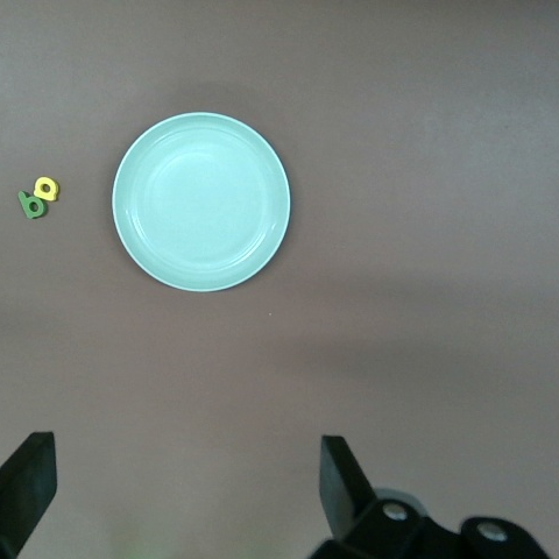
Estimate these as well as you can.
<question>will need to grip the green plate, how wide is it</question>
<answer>19.7 centimetres.</answer>
